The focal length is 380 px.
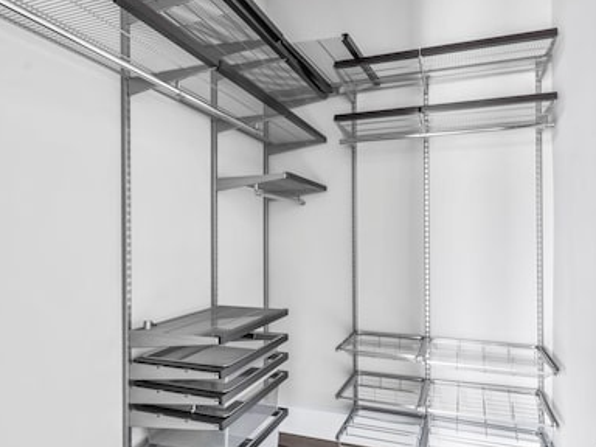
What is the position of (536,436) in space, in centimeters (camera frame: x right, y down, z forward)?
(117, 105, 179)

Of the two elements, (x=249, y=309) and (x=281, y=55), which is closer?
(x=281, y=55)

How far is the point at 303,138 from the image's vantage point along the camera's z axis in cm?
229

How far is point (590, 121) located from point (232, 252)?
5.33ft

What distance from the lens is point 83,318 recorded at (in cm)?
123

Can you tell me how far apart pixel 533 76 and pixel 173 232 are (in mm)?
1900

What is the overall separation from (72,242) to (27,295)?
19 cm

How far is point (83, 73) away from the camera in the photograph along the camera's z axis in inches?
49.7

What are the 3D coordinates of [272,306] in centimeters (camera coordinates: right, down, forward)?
(-15, 51, 235)

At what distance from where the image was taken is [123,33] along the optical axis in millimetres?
1208

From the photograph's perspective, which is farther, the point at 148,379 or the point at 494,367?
the point at 494,367

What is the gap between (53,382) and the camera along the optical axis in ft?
3.75

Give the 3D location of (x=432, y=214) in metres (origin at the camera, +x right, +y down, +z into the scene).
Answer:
(0.73, -0.04, 2.05)

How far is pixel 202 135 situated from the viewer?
5.94 feet

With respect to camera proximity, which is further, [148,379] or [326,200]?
[326,200]

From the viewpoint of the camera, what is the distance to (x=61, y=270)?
3.85ft

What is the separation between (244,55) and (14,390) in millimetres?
1374

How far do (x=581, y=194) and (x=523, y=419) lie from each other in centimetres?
121

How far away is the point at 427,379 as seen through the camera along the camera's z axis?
1.97m

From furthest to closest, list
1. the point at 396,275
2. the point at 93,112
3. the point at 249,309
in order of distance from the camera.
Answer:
the point at 396,275
the point at 249,309
the point at 93,112

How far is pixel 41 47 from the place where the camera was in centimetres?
114

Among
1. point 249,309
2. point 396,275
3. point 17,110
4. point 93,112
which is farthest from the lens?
point 396,275

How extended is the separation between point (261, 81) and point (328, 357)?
5.12ft
